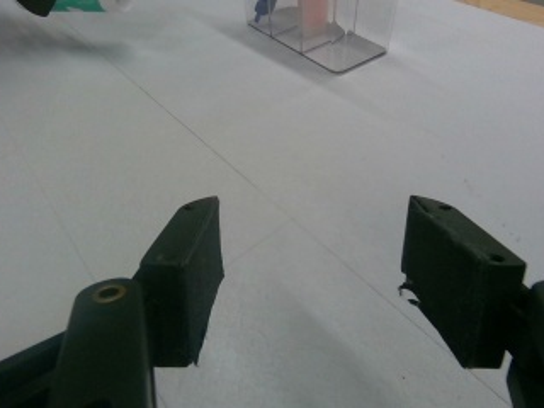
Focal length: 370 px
At what distance from the camera does the organizer located at (320,33) appear?
Options: 12.8 cm | 26.9 cm
26.9 cm
Please tell me the depth of pixel (48,106) as seen from the camera.
Options: 27.3 cm | 8.3 cm | 15.0 cm
27.3 cm
Depth estimate for pixel (181,157), please.
Options: 46.6 cm | 22.6 cm
22.6 cm
how far away is pixel (417,257) from the camera in this shot
Options: 35.7 cm | 18.2 cm | 9.3 cm | 4.7 cm
9.3 cm
camera to pixel (407,388) distance pls
Options: 26.8 cm | 13.4 cm
13.4 cm
Please tell me the depth of pixel (250,238) as seen from the camera.
Options: 18.3 cm | 10.0 cm | 33.5 cm | 61.4 cm
18.3 cm
